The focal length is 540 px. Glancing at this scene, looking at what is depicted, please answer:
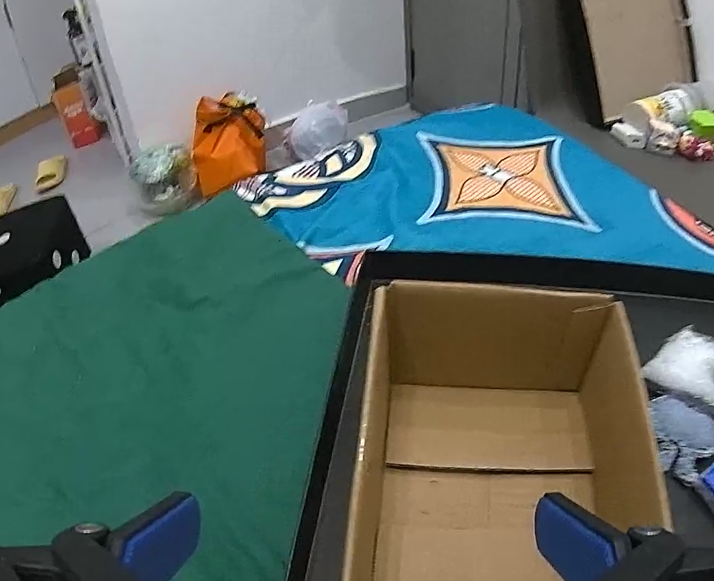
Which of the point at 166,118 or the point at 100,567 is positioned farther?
the point at 166,118

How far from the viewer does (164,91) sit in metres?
1.350

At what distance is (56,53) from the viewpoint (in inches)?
79.08

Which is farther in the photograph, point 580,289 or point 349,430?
point 580,289

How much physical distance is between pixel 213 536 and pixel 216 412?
0.104m

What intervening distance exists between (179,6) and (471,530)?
4.643ft

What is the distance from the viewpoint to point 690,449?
0.311 metres

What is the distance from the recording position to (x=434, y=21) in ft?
4.904

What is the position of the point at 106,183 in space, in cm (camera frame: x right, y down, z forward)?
(-81.3, -37.3, 159.9)

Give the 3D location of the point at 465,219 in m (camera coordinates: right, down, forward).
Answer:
(0.110, -0.074, 0.540)

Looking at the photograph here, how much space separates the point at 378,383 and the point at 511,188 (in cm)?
35.7

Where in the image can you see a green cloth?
(75, 379)

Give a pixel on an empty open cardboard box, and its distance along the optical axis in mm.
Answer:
(491, 436), 339 mm

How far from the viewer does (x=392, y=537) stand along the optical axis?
29.8cm

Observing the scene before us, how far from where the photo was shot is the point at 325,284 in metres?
0.489

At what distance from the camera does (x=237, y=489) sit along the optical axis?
0.348 metres

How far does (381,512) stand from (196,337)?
0.238m

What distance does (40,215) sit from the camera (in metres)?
1.090

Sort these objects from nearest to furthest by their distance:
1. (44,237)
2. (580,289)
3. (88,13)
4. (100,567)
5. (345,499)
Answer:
(100,567) < (345,499) < (580,289) < (44,237) < (88,13)

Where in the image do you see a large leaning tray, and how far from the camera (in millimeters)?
[620, 5], 738 millimeters

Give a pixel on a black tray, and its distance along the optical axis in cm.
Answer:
(333, 393), 36.6 cm
